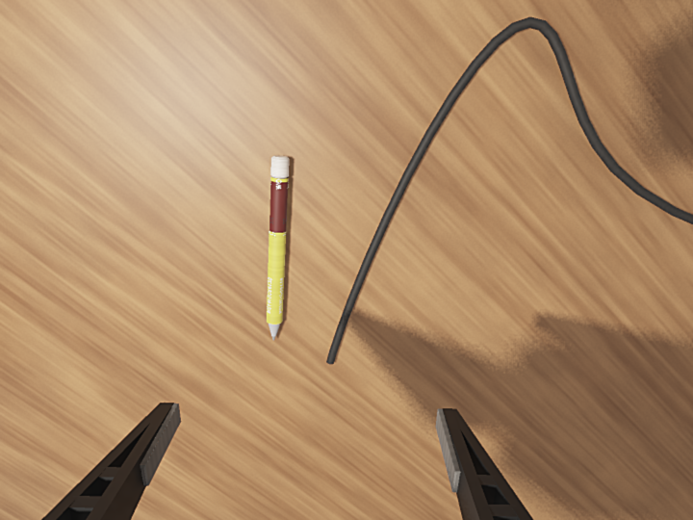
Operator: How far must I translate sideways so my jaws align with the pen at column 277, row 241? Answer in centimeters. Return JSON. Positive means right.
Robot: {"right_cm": -2.5}
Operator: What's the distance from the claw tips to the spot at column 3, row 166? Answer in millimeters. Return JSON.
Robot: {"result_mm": 213}
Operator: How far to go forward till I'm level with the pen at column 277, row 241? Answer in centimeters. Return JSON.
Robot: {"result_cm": 11.6}
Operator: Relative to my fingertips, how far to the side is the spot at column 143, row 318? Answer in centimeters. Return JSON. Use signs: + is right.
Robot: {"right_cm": -10.6}
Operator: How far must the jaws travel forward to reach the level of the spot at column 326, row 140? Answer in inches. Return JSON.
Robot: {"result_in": 4.9}
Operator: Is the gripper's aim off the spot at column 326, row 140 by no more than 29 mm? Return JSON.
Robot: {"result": false}
